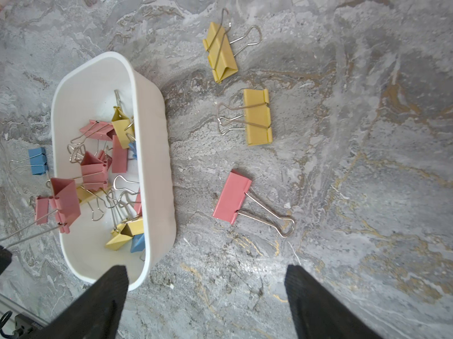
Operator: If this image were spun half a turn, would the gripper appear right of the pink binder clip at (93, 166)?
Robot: No.
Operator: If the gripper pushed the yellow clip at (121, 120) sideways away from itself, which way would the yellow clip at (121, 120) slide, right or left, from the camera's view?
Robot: Left.
